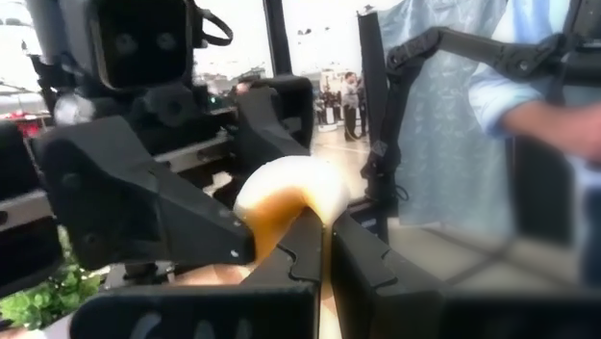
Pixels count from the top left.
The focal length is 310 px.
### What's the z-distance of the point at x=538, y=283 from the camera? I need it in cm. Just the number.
169.0

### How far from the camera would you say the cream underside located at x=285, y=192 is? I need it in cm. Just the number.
10.2

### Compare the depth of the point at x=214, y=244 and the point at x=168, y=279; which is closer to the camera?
point at x=214, y=244

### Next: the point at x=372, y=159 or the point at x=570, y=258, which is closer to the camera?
point at x=372, y=159

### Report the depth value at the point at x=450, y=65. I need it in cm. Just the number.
212.0

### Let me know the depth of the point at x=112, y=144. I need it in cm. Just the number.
11.8

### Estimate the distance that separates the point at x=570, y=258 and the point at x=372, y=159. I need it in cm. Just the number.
188.8

